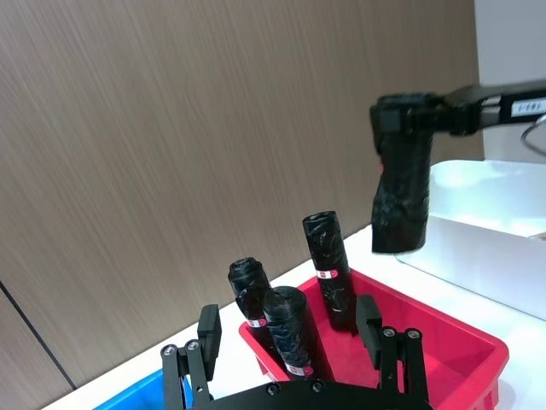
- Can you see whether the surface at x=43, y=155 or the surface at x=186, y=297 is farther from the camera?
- the surface at x=186, y=297
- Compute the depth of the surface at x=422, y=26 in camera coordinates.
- 69.1 centimeters
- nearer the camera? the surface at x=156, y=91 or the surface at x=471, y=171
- the surface at x=156, y=91
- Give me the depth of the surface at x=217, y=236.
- 57.5 centimeters
